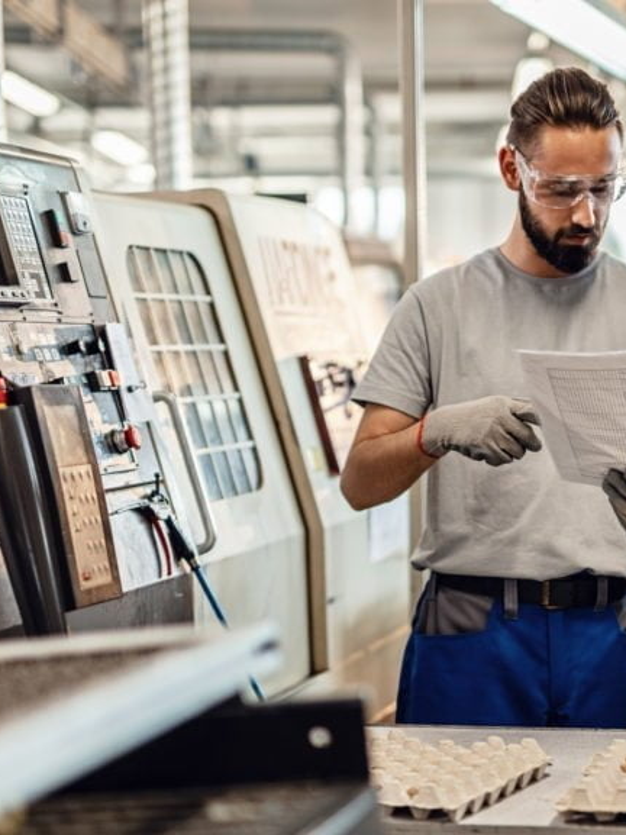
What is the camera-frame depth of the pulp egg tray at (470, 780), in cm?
171.3
